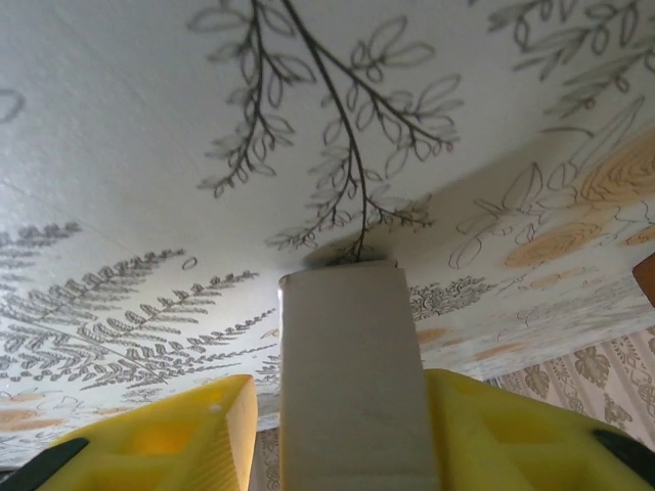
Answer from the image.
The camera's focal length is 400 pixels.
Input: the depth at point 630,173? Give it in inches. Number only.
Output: 3.3
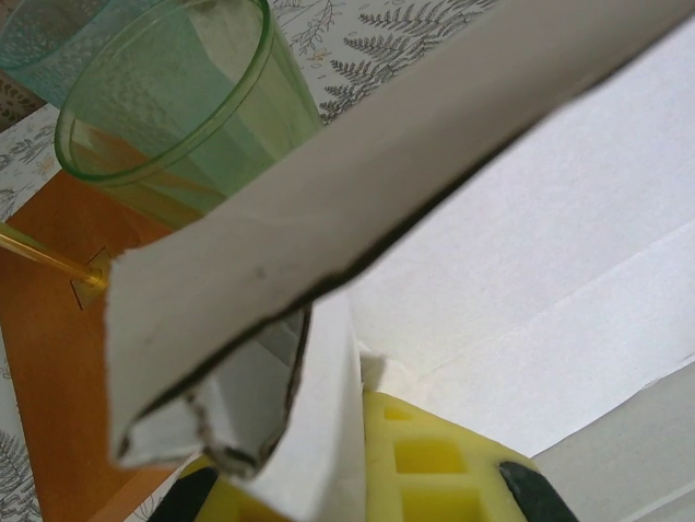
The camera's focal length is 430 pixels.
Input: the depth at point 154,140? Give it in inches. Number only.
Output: 7.0
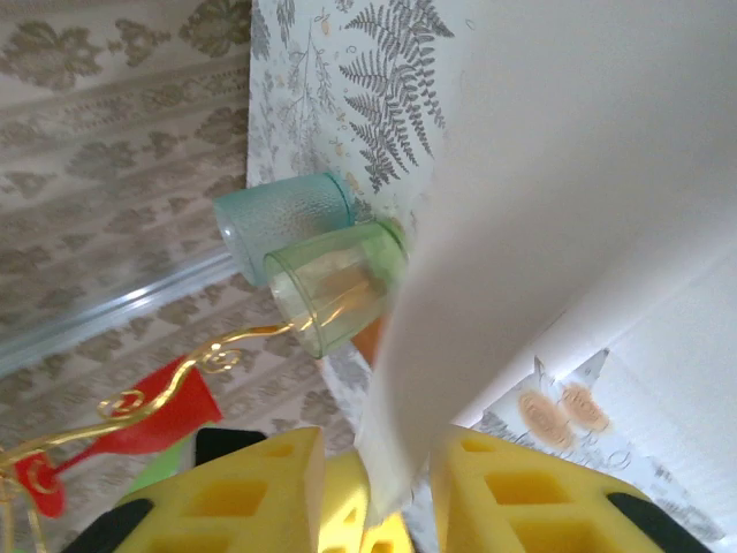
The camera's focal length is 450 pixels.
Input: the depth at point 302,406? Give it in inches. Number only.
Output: 31.6
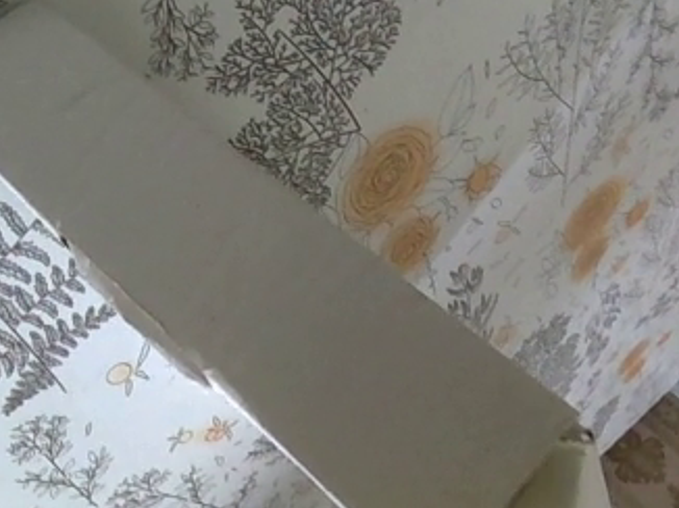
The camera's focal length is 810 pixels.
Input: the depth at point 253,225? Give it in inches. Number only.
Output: 5.0
